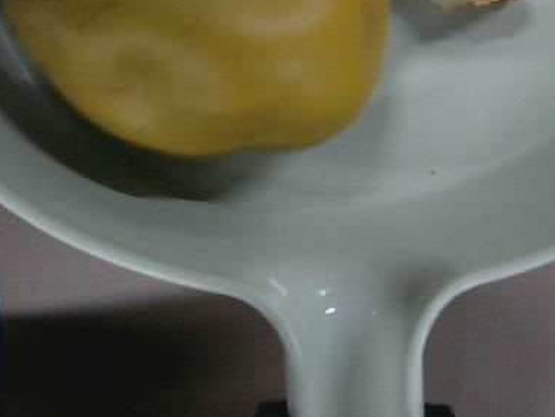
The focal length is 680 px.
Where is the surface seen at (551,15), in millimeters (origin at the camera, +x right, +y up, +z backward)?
(78, 55, -191)

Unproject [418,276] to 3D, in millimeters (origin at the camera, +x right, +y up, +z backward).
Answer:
(32, -15, -153)

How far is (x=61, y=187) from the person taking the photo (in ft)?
0.528

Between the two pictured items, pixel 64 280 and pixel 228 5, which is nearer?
pixel 228 5

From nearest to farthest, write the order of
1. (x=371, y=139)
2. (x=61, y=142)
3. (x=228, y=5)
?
(x=228, y=5) < (x=61, y=142) < (x=371, y=139)

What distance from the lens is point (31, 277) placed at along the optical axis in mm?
240

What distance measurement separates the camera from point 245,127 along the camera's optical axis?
149mm

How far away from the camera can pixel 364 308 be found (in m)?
0.152

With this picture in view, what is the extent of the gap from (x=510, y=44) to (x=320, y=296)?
0.096 metres

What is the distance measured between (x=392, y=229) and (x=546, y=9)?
7.8 cm

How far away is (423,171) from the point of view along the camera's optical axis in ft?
0.662

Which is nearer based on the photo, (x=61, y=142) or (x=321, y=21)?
(x=321, y=21)

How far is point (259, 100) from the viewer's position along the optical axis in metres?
0.145

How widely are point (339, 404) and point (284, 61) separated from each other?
74 mm

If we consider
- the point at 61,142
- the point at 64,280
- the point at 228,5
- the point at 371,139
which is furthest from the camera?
the point at 64,280

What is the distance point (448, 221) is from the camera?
0.177m

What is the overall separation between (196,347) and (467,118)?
4.83 inches

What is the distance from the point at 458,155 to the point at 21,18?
4.84 inches

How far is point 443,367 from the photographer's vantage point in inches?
9.73

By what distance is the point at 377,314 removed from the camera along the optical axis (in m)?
0.150

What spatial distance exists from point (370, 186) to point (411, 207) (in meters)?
0.015

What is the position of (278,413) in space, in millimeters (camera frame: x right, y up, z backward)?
(0, -45, -153)
